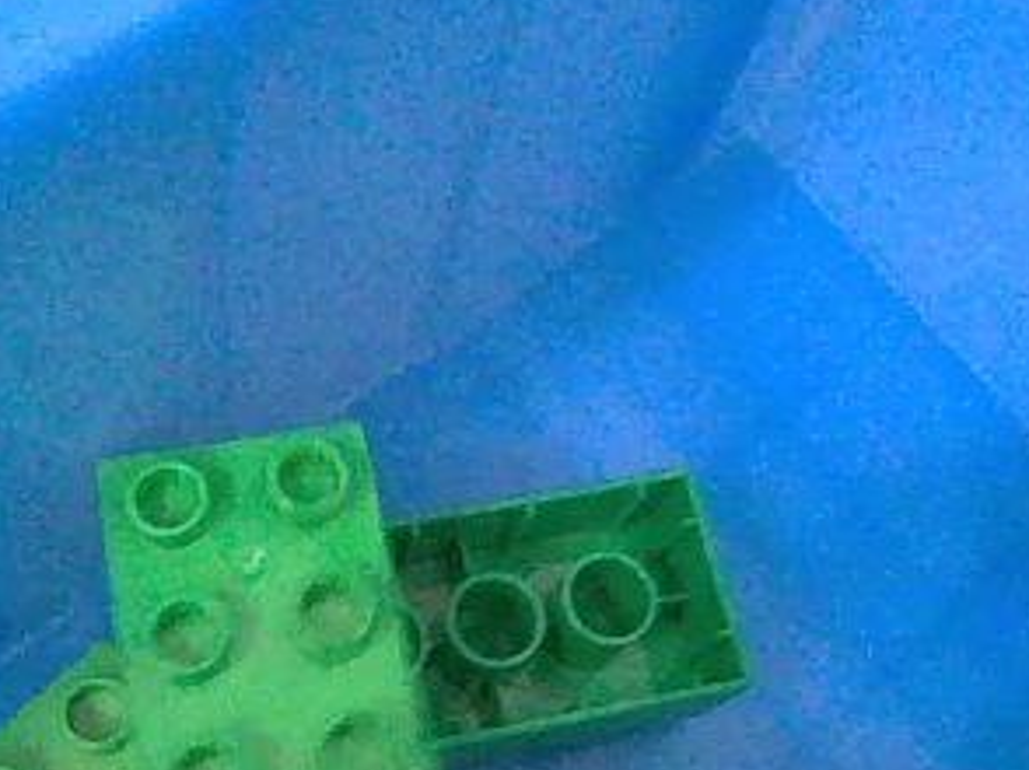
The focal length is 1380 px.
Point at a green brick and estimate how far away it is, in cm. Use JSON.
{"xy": [278, 708], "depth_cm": 15.3}
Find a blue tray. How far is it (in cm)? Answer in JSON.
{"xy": [964, 117], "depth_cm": 19.8}
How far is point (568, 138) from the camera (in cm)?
18.0
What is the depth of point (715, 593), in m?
0.18
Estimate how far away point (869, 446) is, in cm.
22.1
